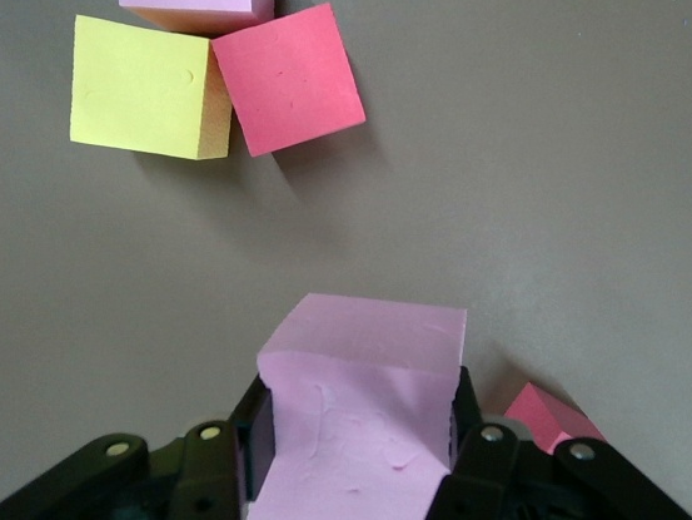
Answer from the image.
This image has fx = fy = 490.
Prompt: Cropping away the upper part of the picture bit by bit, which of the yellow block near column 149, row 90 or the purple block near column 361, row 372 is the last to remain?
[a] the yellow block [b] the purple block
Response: [b] the purple block

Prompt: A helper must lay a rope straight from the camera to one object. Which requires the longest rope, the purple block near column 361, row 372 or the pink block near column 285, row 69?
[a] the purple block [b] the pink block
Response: [b] the pink block

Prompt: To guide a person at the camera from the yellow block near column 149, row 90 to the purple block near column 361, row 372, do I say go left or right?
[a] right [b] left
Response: [a] right

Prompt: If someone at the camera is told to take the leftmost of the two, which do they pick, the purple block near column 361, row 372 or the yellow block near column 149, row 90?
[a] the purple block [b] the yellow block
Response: [b] the yellow block

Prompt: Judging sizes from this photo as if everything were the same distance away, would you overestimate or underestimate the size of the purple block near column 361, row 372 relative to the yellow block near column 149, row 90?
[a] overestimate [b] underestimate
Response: [a] overestimate

